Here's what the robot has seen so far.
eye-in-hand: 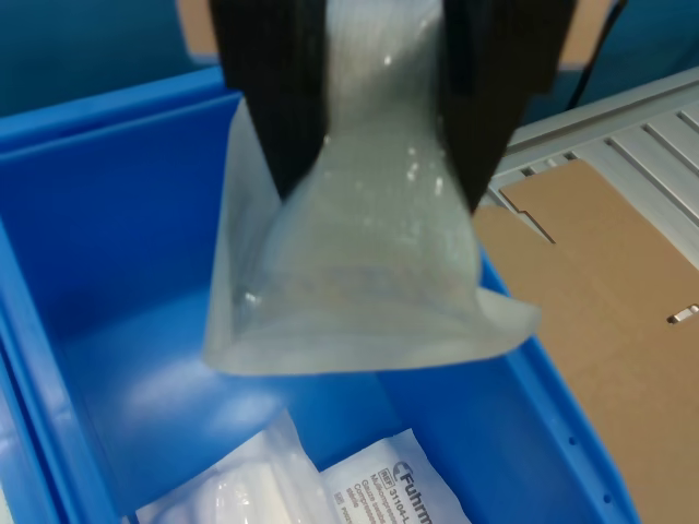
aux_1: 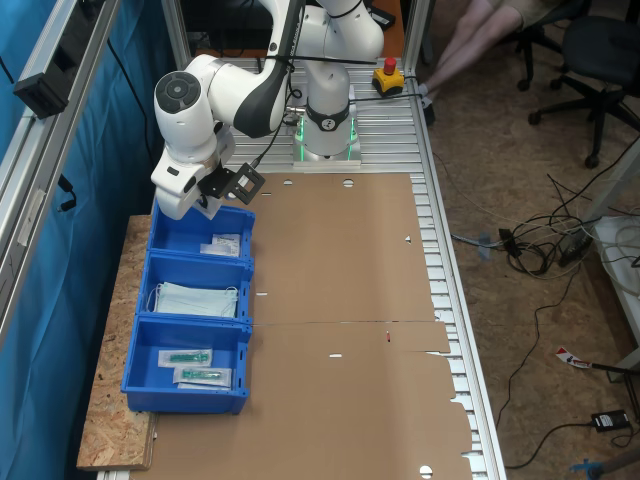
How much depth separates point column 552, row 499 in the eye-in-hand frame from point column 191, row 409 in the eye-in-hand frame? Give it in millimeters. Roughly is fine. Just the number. 76
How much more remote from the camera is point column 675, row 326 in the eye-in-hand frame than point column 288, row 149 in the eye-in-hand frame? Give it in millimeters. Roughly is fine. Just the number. 307
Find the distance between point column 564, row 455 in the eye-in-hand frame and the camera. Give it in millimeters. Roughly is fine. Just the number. 221
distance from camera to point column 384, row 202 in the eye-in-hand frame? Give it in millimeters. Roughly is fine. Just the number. 107
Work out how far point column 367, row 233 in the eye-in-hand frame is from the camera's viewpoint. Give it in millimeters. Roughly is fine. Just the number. 107
